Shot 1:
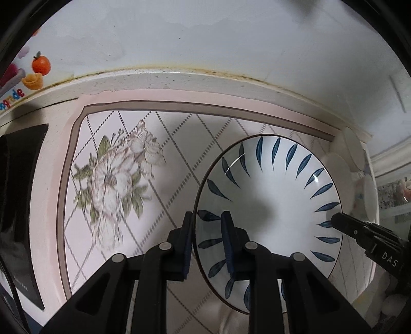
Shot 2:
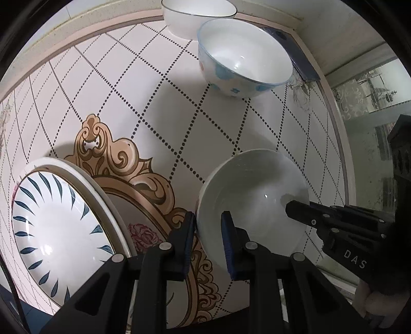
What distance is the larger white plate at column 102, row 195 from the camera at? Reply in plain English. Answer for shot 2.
The range from the camera to the larger white plate at column 102, row 195 is 11.5 cm.
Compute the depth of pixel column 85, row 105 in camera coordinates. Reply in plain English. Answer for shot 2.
The camera's distance to pixel column 85, row 105 comes out to 14.2 cm.
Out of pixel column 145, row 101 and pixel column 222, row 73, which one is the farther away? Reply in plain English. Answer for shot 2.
Of pixel column 145, row 101 and pixel column 222, row 73, the one farther from the camera is pixel column 145, row 101.
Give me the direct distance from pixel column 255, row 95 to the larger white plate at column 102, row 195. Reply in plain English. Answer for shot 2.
The direct distance between pixel column 255, row 95 and the larger white plate at column 102, row 195 works out to 18.7 cm.
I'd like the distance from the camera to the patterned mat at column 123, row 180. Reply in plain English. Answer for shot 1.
The patterned mat at column 123, row 180 sits 21.9 cm from the camera.
